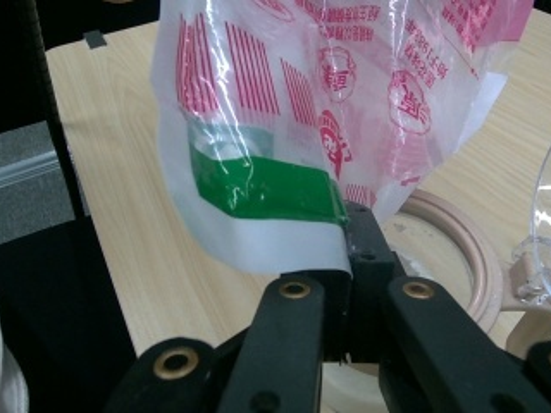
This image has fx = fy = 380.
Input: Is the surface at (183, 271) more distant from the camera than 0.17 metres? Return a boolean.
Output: True
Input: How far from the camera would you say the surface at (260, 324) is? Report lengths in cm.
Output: About 6.5 centimetres
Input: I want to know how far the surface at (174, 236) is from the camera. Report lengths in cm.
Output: About 27.5 centimetres
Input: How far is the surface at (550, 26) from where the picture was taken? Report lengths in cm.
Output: About 44.9 centimetres
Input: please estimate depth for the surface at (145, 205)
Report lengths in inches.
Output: About 11.7 inches
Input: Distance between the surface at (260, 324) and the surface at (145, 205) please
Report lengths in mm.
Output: About 253 millimetres
